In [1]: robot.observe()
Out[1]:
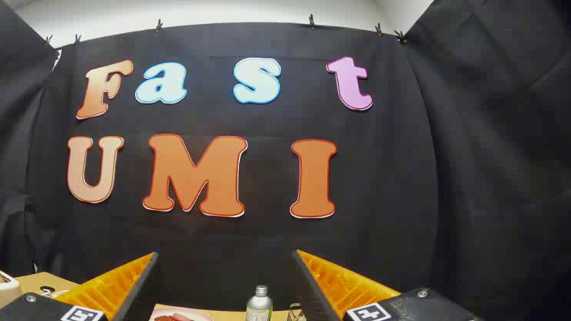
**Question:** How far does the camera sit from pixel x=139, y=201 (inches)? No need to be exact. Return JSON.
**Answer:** {"estimate_in": 32}

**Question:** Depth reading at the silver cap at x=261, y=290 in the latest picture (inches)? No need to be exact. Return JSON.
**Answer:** {"estimate_in": 20}

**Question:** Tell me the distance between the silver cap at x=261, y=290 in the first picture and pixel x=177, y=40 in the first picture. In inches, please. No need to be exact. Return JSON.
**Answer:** {"estimate_in": 48}

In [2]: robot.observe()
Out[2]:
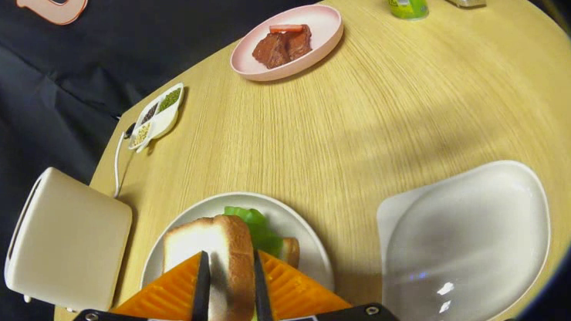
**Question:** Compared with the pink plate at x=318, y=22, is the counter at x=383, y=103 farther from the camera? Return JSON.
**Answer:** {"estimate": false}

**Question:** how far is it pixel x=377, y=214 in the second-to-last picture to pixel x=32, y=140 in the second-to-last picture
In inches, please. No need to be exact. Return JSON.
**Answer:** {"estimate_in": 64}

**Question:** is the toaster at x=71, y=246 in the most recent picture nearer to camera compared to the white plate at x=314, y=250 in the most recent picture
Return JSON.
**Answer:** {"estimate": false}

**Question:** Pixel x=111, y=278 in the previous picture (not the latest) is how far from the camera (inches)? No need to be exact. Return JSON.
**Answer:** {"estimate_in": 4}

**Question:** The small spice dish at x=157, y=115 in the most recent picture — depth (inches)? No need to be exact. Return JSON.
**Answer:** {"estimate_in": 19}

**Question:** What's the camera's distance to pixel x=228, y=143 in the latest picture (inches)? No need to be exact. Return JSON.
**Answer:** {"estimate_in": 13}

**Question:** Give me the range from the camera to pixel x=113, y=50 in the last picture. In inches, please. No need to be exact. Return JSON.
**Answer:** {"estimate_in": 24}

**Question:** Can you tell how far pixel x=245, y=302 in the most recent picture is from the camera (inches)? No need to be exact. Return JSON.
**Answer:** {"estimate_in": 4}

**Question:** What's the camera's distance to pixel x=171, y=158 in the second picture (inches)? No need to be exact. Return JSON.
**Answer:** {"estimate_in": 15}

